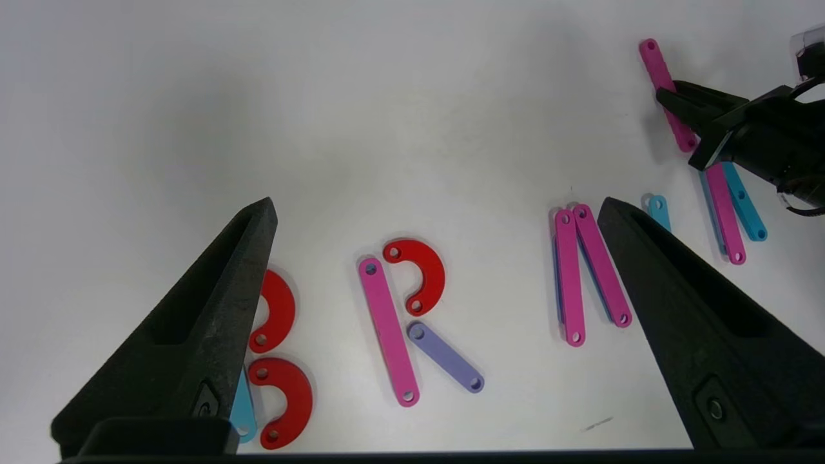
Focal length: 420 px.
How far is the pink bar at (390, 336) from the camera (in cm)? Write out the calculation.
Real size ~ 13.3 cm
Endpoints: (367, 258), (411, 406)
Apparent size = sqrt((411 - 367)**2 + (406 - 258)**2) = 154 px
Depth = focal length * real size / apparent size = 420 * 13.3 / 154 = 36.3 cm
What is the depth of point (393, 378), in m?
0.352
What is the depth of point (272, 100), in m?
0.352
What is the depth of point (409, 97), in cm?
37.9
